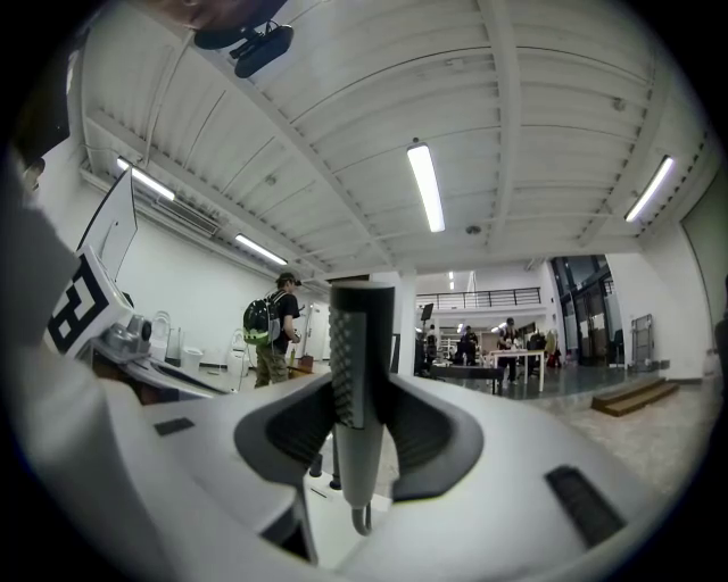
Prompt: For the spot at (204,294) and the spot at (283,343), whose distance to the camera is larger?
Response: Measured from the camera, the farther of the spot at (204,294) and the spot at (283,343) is the spot at (204,294).

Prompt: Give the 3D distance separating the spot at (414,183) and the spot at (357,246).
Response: The actual distance between the spot at (414,183) and the spot at (357,246) is close to 1.68 m.

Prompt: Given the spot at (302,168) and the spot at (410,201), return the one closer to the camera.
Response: Between the spot at (302,168) and the spot at (410,201), the one closer to the camera is the spot at (302,168).

